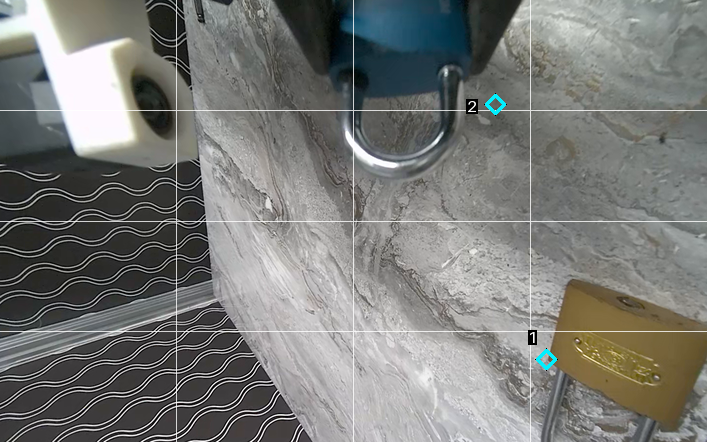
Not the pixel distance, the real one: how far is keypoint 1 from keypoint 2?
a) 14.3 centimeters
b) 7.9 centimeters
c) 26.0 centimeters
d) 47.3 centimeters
a
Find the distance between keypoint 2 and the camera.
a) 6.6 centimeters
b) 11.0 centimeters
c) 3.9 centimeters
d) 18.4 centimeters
d
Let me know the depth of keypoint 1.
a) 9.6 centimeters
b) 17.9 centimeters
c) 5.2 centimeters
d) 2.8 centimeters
b
